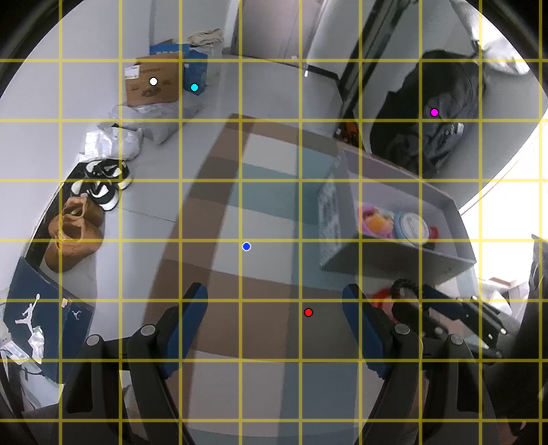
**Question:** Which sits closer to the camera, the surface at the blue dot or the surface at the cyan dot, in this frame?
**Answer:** the surface at the blue dot

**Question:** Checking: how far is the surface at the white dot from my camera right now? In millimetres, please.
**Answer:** 632 mm

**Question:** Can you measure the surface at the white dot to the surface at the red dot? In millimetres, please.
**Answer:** 1026 mm

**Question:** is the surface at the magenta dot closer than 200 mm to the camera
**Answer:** no

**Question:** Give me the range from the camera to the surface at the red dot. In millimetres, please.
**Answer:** 156 mm

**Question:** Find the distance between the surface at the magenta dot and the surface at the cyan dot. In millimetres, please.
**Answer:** 1176 mm

